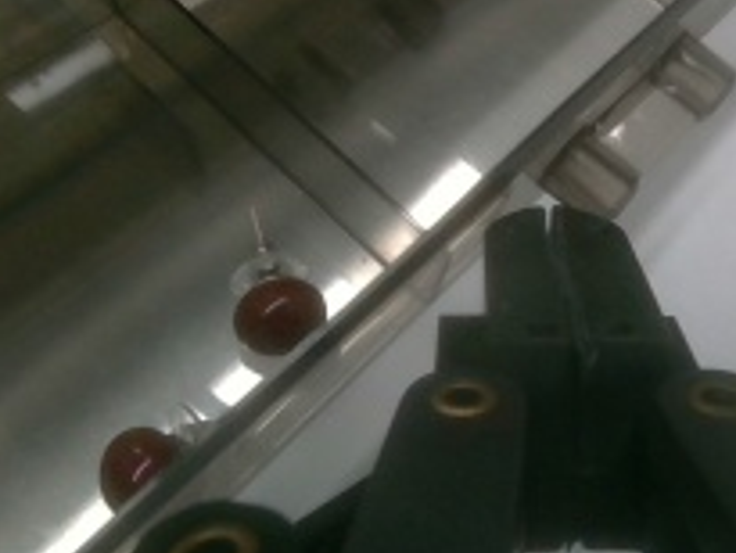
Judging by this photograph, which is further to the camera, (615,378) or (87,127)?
(87,127)

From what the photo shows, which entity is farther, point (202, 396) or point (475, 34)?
point (475, 34)

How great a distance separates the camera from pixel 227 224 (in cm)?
15.0

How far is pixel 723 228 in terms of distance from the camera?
0.520 ft

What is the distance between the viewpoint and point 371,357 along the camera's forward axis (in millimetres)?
134

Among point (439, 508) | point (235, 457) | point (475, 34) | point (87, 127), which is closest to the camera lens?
point (439, 508)

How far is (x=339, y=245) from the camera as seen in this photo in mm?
146

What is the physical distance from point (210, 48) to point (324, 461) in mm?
90

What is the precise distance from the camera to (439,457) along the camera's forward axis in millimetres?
62

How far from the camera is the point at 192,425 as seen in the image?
0.124 metres

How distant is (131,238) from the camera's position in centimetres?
14.7

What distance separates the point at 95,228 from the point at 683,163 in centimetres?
11.9

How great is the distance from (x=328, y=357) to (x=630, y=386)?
0.063 meters

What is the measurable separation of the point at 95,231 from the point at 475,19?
0.092 m

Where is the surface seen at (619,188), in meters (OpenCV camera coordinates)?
(0.053, -0.019, 0.159)

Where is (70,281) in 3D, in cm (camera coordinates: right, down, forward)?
(-5.1, 0.1, 14.4)

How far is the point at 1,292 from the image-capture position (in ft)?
0.463
